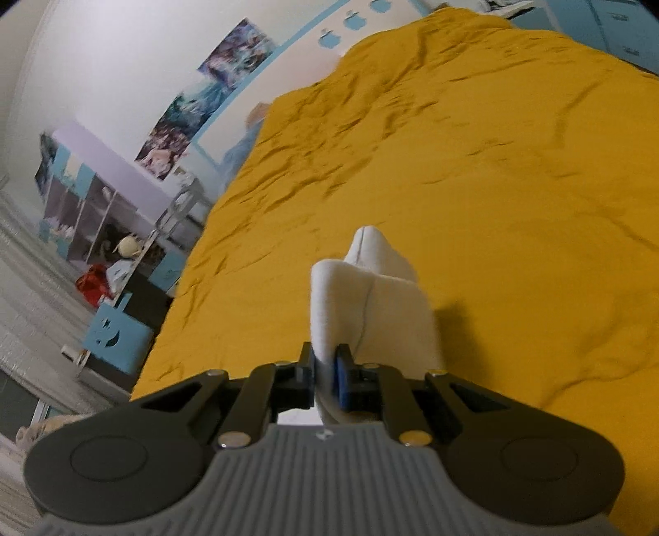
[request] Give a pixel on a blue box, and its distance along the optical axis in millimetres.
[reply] (x=120, y=334), 1699 millimeters
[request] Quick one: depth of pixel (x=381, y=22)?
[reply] About 1146 millimeters.
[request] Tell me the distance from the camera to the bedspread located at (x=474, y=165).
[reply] About 367 millimeters.
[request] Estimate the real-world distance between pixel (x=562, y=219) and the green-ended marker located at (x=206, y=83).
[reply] Not found.
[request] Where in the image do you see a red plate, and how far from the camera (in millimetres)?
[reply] Not visible.
